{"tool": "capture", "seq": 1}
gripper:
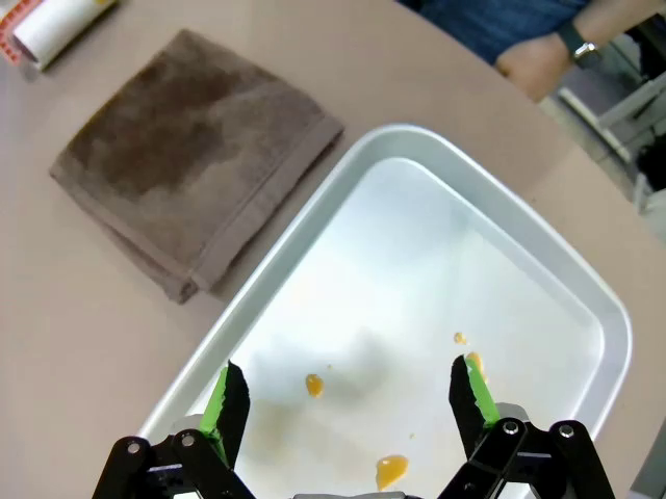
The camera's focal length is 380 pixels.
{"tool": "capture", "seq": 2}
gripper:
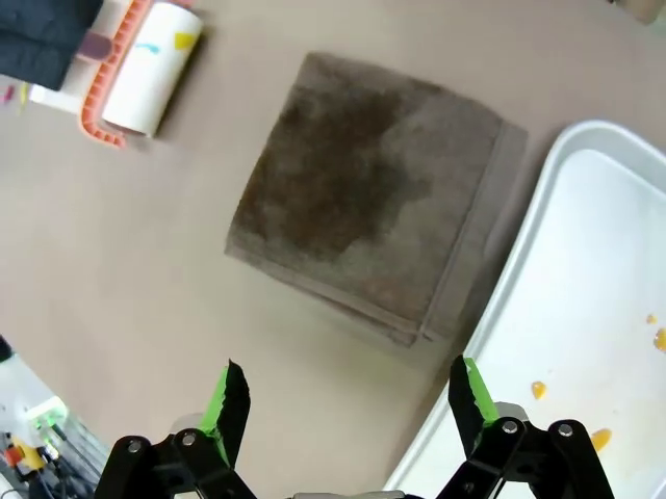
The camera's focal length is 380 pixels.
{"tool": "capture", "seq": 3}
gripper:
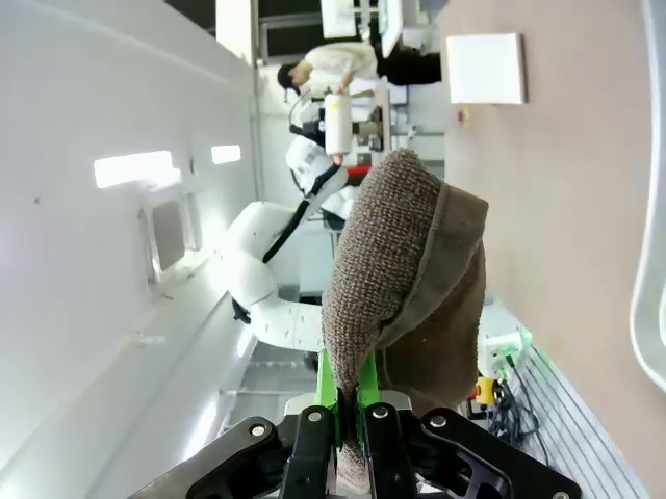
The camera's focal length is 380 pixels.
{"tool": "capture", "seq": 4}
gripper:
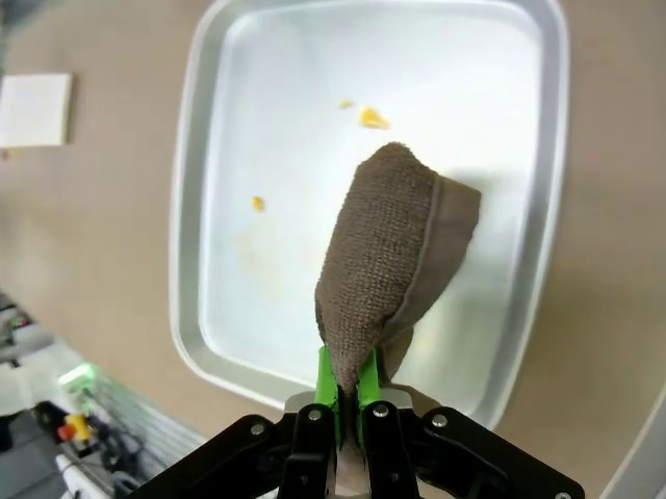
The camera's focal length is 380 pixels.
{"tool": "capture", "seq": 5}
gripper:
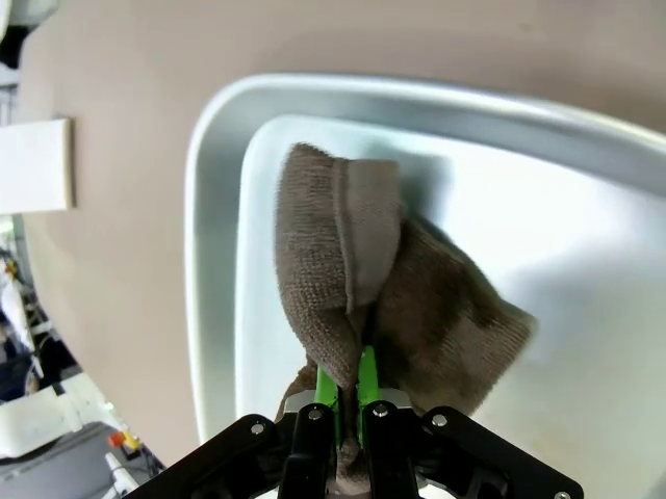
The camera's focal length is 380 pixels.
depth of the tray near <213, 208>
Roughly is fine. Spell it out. Nineteen centimetres
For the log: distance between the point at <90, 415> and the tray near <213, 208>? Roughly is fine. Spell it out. Seventy-seven centimetres
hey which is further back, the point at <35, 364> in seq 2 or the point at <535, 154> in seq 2 The point at <35, 364> in seq 2
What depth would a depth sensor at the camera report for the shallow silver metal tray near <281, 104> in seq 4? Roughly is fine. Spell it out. Twenty-nine centimetres
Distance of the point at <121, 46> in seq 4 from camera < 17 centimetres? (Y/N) N
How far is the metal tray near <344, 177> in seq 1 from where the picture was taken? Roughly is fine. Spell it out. Twenty-four centimetres
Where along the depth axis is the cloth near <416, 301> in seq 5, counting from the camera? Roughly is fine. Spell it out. Fourteen centimetres
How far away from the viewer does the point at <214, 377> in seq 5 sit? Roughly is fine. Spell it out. Twenty-three centimetres
